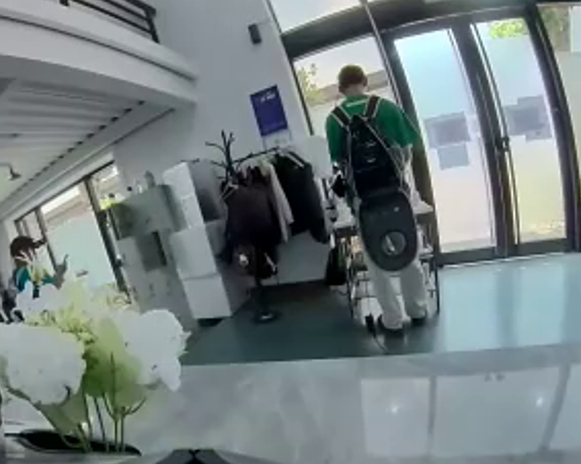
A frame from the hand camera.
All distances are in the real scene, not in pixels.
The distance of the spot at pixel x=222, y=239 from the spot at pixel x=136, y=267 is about one hundred thirteen centimetres.
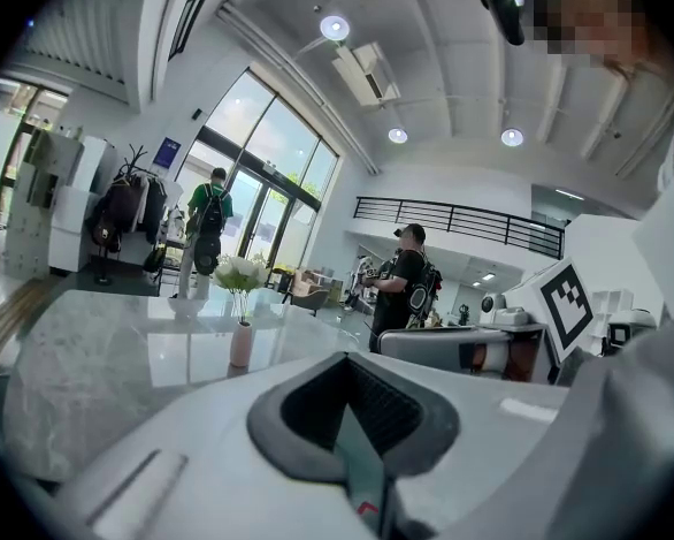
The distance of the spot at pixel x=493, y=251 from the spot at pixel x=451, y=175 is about two hundred forty-six centimetres.
